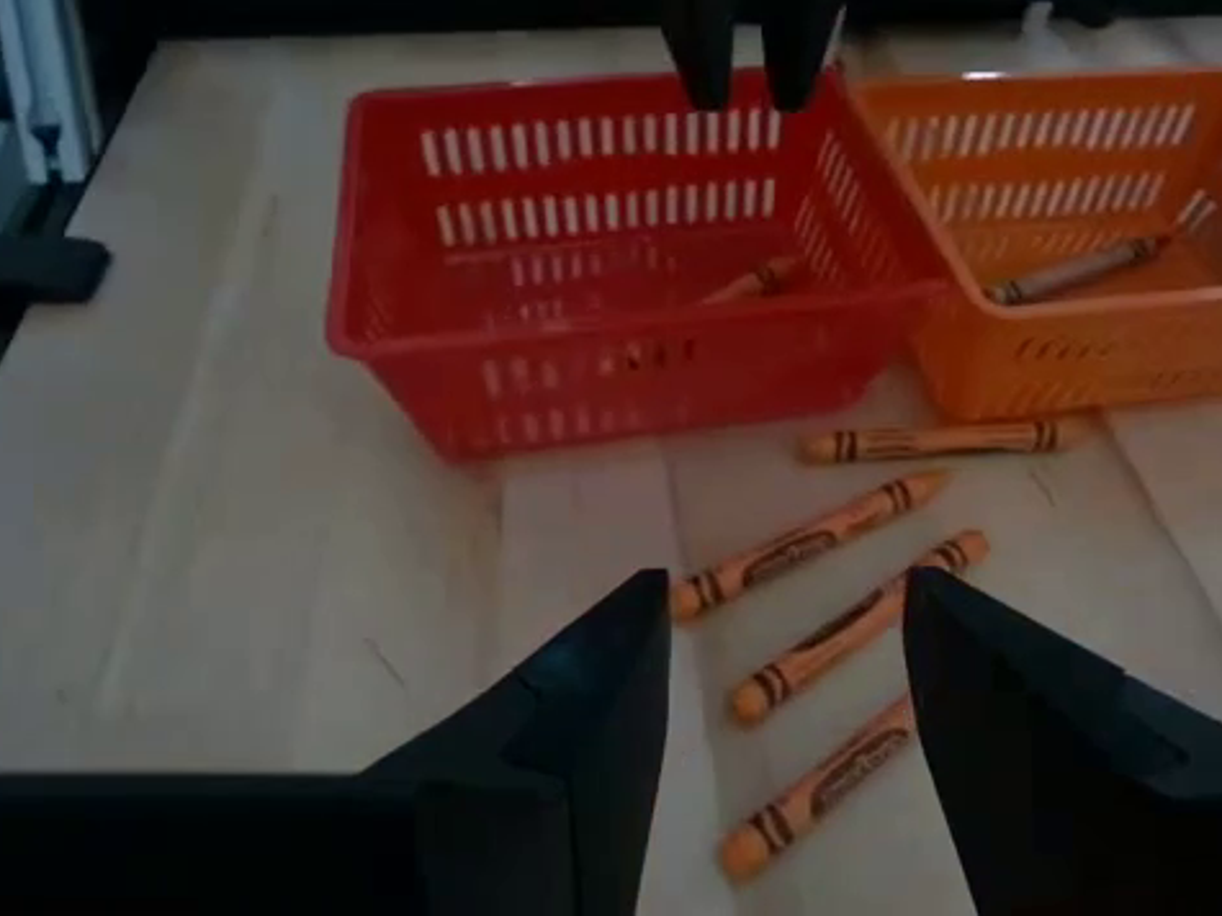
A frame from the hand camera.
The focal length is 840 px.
How wide must the gripper open to fit around the red basket (millimetres)? No need to be exact.
152 millimeters.
Depth reading at the red basket (millimetres)? No need to be exact.
285 millimeters.
